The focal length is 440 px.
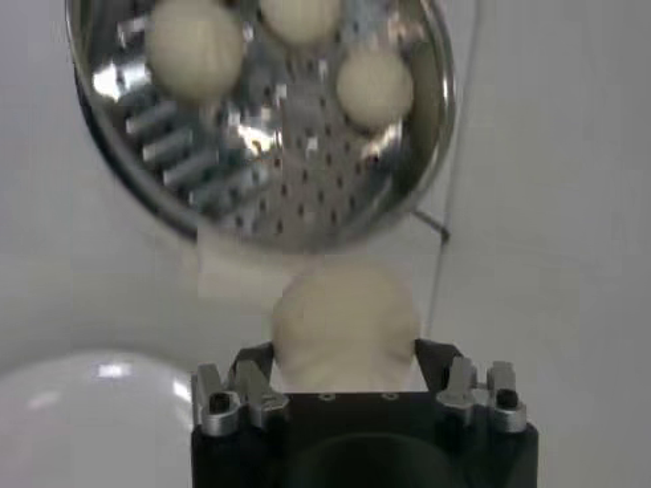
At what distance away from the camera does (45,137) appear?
1.442ft

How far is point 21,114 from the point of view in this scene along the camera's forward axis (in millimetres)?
433

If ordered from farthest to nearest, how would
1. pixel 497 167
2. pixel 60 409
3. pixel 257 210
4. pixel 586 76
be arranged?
pixel 497 167 → pixel 586 76 → pixel 60 409 → pixel 257 210

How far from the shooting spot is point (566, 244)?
46.9cm

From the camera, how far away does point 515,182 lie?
0.56 meters

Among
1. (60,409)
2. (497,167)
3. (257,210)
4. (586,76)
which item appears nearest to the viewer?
(257,210)

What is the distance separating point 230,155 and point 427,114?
0.18m

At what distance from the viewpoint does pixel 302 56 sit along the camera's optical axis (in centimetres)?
39.5

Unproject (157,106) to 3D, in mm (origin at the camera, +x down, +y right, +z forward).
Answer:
(-107, -132, 343)

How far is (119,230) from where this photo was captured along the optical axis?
0.46 meters

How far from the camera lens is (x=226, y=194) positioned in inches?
14.24

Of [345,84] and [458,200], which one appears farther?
[458,200]

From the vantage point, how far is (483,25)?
2.295 ft

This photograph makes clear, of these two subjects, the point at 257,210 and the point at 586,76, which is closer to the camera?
the point at 257,210

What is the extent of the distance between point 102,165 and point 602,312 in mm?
523

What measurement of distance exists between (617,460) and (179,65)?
18.73 inches

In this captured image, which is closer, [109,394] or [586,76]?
[109,394]

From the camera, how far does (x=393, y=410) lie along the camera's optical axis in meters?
0.15

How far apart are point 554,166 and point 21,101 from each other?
58.0 centimetres

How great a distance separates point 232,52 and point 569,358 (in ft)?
1.36

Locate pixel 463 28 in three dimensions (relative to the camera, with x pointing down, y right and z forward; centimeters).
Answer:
(-33.8, 21.7, 68.7)

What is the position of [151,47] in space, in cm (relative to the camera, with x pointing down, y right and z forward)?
(-14.4, -12.7, 32.2)

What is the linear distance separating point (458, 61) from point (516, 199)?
263 mm
